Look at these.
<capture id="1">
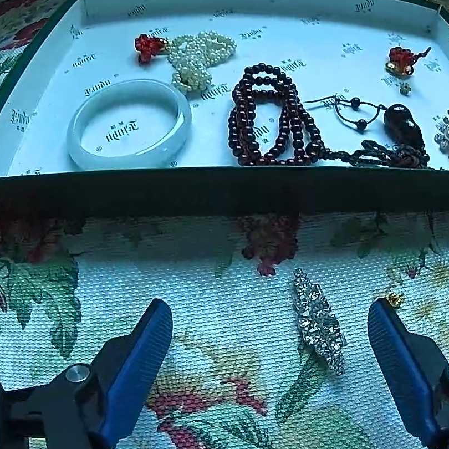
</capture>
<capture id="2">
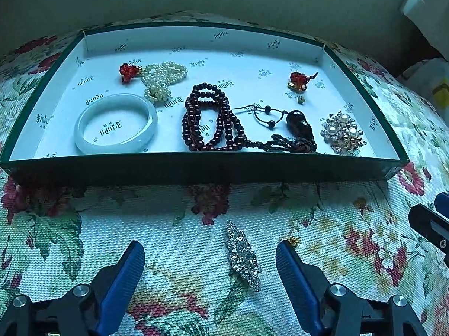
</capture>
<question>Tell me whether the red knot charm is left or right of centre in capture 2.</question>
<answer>right</answer>
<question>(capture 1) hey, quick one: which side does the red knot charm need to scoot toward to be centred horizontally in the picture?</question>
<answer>left</answer>
